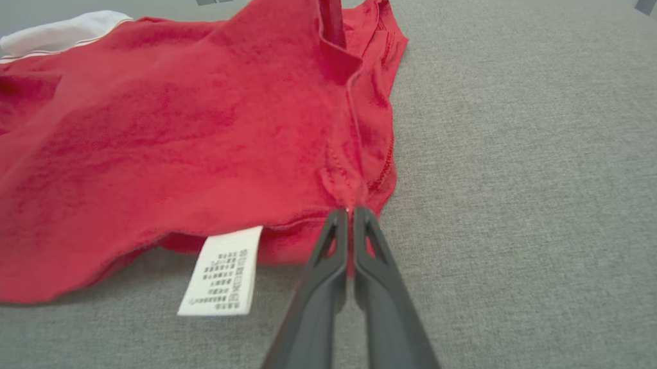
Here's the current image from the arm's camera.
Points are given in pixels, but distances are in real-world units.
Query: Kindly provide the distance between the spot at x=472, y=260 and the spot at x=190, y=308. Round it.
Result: About 12 cm
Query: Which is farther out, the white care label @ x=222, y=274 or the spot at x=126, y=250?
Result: The spot at x=126, y=250
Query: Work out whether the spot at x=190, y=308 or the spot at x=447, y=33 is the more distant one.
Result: The spot at x=447, y=33
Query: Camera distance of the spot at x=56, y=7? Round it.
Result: About 68 cm
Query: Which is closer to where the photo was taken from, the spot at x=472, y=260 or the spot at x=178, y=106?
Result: The spot at x=472, y=260
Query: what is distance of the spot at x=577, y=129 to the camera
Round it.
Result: About 18 cm
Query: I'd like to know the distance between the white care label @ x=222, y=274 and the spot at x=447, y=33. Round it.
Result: About 26 cm
